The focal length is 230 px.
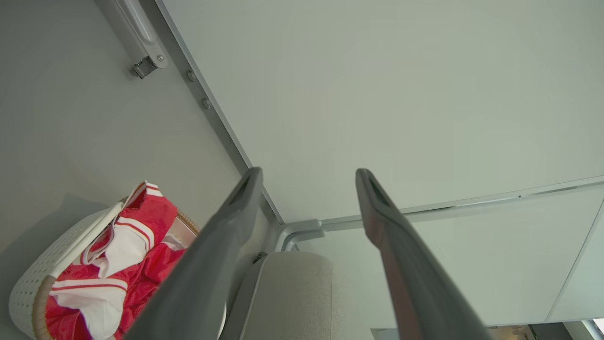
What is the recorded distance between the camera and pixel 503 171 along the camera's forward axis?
0.737 metres

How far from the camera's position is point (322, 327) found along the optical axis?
1.875 feet

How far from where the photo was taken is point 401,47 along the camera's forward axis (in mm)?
593

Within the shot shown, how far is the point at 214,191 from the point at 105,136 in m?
0.354

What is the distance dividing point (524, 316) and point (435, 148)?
119.9 centimetres

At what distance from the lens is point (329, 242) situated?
3.495ft

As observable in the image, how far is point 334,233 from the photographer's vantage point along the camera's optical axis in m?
1.028

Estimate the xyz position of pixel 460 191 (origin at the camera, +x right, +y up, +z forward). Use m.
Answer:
(0.567, -0.046, 0.820)

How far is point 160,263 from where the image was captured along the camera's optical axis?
423 millimetres

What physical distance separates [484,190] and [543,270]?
1.840 ft

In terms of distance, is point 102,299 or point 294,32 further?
point 294,32

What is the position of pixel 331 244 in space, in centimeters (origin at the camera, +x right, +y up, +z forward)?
(13.1, -30.8, 107.5)

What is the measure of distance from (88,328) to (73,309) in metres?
0.034

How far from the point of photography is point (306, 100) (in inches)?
28.09

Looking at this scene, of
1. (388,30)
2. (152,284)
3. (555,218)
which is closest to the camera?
(152,284)

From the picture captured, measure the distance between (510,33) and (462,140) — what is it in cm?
29.7

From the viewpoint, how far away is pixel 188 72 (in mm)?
729

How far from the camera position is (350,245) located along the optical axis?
1.057 metres

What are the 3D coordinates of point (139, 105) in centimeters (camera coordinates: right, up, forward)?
(-42.5, 19.0, 58.3)

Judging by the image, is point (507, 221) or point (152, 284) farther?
point (507, 221)

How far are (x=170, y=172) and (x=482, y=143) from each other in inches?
36.66

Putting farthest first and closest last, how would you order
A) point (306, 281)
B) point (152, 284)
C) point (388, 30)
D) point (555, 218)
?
1. point (555, 218)
2. point (306, 281)
3. point (388, 30)
4. point (152, 284)
